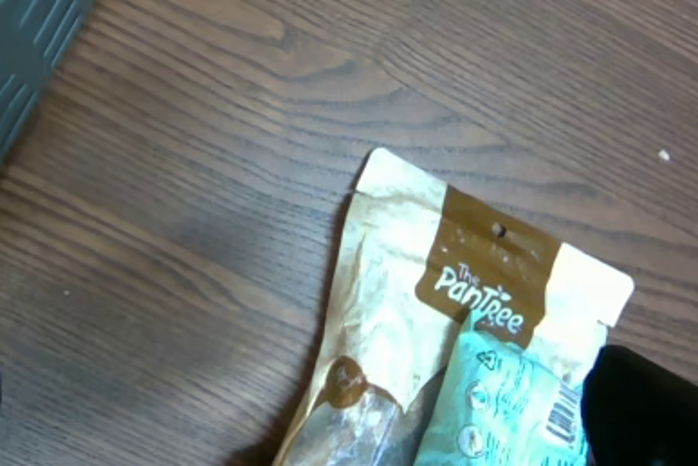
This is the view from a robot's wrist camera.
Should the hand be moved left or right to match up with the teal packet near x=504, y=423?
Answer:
right
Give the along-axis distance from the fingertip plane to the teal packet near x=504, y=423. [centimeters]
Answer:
10.9cm
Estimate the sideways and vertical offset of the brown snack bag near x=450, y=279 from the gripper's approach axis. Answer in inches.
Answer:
3.4in to the right; 3.8in down
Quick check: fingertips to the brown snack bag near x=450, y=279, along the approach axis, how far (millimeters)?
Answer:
158mm
